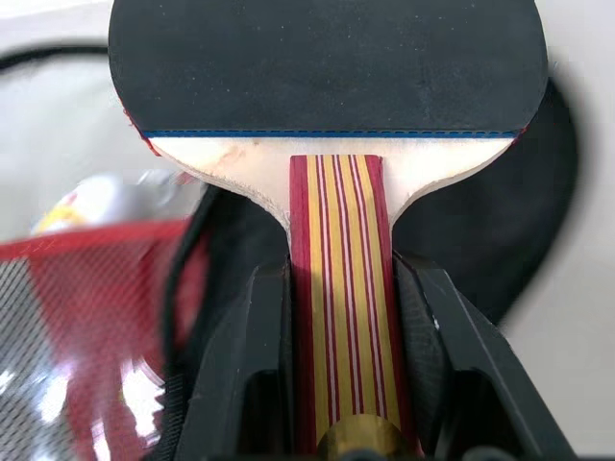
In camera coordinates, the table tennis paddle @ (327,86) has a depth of 0.11m.
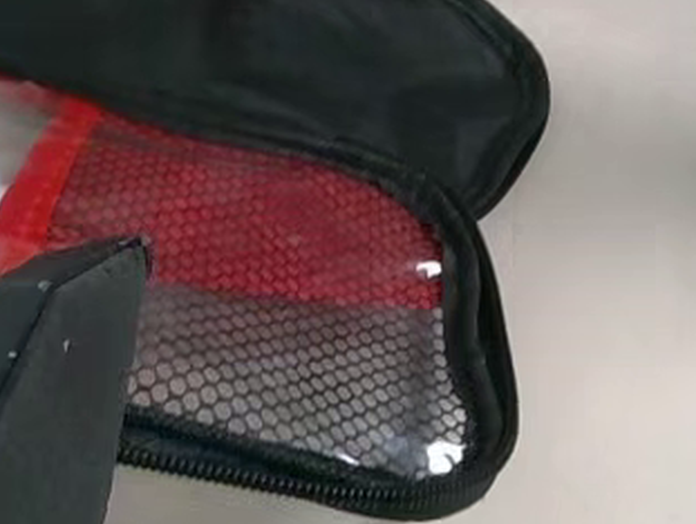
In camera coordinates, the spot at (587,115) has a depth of 0.32m.
